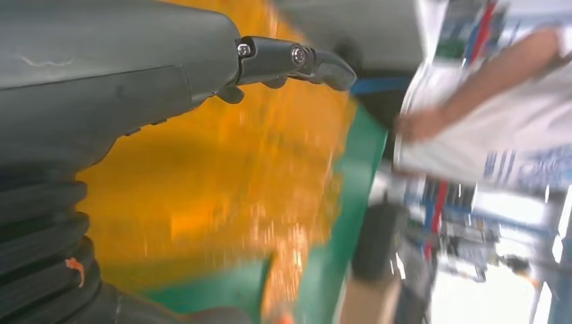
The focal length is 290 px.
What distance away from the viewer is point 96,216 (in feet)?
0.746

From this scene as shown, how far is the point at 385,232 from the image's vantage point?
887 millimetres
